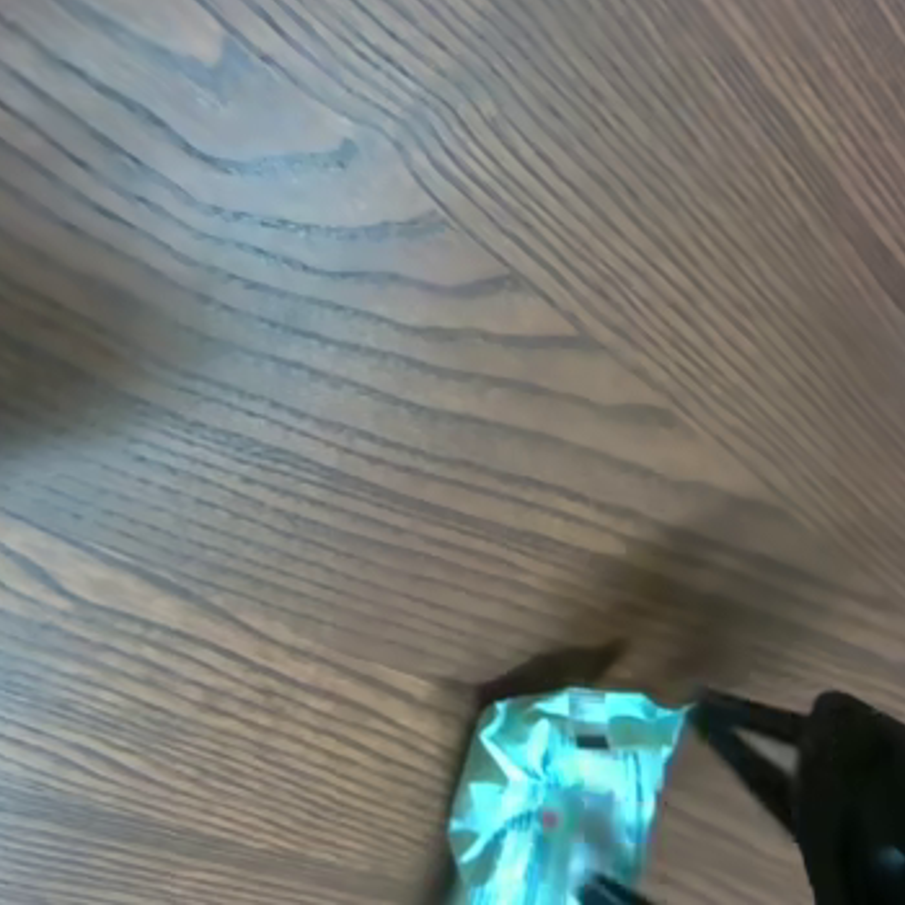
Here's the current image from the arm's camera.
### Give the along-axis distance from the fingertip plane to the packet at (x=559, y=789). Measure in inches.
Around 5 inches to go.

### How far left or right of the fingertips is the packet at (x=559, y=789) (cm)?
7 centimetres right or so.

